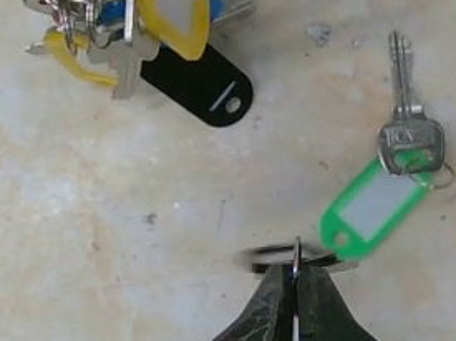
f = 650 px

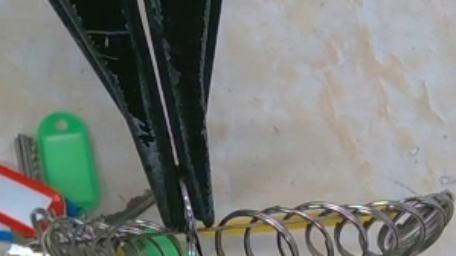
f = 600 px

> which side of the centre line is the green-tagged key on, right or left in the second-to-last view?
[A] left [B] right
[B] right
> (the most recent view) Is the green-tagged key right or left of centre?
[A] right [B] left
[B] left
